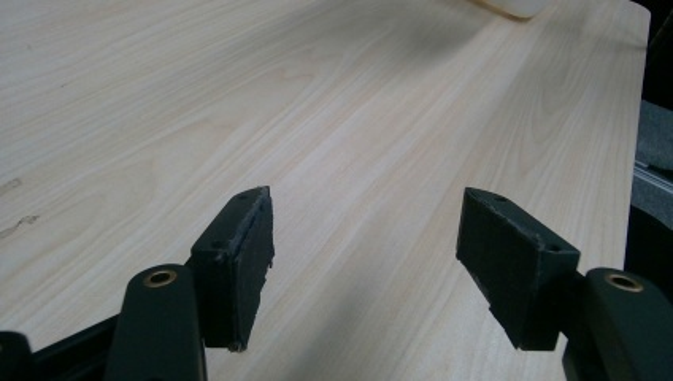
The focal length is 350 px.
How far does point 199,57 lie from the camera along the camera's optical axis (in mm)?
259

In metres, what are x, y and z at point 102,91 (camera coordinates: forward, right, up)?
(0.225, -0.154, 0.066)

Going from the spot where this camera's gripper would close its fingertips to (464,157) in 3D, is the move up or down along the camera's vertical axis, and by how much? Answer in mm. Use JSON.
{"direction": "up", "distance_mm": 30}

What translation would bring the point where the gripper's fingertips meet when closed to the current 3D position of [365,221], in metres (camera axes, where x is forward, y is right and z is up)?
(0.079, 0.007, -0.010)

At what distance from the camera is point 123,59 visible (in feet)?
0.809

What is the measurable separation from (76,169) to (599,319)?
0.755 ft

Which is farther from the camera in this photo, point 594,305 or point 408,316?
point 408,316

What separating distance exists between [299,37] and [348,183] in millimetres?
159

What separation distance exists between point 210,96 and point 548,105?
269 millimetres

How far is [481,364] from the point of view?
155 millimetres

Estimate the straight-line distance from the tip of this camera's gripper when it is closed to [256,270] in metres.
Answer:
0.043

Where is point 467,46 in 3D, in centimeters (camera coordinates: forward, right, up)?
(32.5, 12.4, 13.6)

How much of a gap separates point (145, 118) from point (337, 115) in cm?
12.4

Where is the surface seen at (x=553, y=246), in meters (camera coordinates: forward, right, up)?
(0.072, 0.046, -0.012)

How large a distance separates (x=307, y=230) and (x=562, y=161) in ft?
0.634

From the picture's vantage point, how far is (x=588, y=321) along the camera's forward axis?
0.065 metres

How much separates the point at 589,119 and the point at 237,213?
0.312m

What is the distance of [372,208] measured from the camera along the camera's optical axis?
0.199m

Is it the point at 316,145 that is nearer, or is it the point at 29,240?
the point at 29,240

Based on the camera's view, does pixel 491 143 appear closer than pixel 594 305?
No

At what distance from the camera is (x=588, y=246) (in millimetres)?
203

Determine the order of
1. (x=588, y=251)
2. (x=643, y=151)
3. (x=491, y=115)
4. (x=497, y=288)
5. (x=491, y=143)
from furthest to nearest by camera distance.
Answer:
1. (x=643, y=151)
2. (x=491, y=115)
3. (x=491, y=143)
4. (x=588, y=251)
5. (x=497, y=288)

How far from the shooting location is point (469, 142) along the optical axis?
0.244 meters

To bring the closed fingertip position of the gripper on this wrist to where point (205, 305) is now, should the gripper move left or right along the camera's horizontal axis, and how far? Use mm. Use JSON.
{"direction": "left", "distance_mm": 36}

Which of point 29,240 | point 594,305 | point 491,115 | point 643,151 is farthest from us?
point 643,151

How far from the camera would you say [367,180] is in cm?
21.1

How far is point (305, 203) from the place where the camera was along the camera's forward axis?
19.5 centimetres
